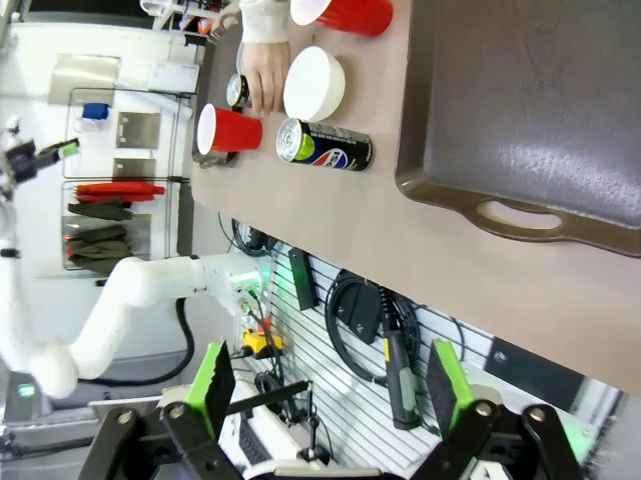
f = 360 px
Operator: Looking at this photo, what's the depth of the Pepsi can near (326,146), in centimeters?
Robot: 40.6 cm.
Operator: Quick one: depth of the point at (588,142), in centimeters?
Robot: 24.0 cm.
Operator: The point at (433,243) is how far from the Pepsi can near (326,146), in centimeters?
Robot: 16.4 cm.
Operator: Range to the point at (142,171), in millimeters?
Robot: 3699 mm.
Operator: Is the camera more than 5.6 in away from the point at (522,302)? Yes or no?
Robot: Yes.
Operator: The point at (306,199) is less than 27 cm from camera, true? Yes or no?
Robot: No.
